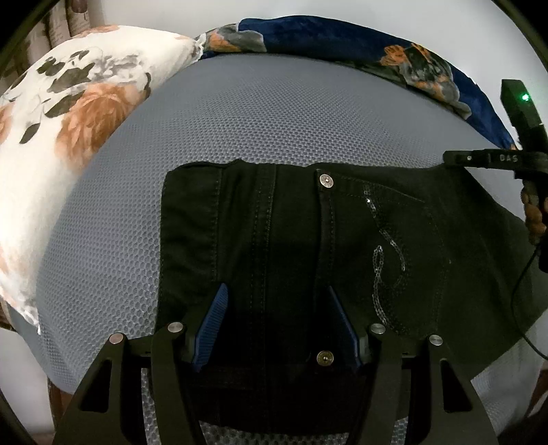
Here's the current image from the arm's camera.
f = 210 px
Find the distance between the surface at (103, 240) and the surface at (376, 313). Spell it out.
twenty-three centimetres

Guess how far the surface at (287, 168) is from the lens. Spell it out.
fourteen centimetres

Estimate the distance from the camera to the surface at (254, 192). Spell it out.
fourteen centimetres

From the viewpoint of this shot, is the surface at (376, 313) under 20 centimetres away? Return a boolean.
true

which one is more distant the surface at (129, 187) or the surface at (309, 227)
the surface at (129, 187)

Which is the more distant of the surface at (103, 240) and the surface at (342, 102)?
the surface at (342, 102)

